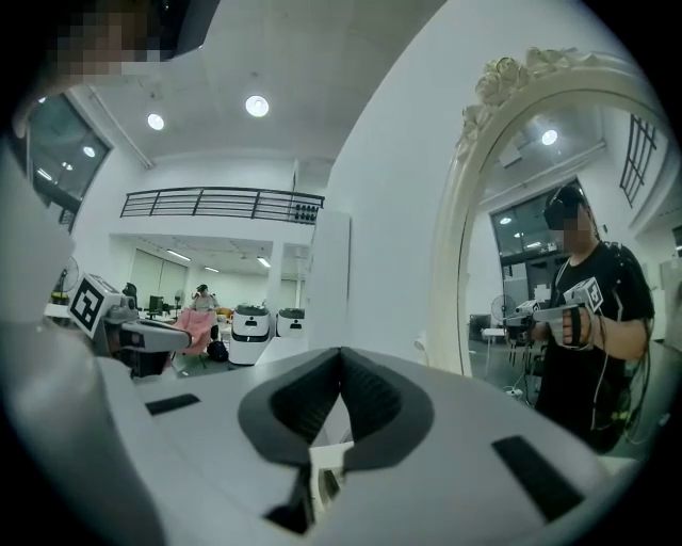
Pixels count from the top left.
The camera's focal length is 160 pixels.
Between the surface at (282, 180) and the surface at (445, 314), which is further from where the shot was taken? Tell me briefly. The surface at (282, 180), it's more distant.
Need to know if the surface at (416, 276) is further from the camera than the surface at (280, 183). No
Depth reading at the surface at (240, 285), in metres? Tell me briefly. Maybe 6.017 metres.
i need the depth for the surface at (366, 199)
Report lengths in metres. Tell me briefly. Estimated at 0.897 metres.
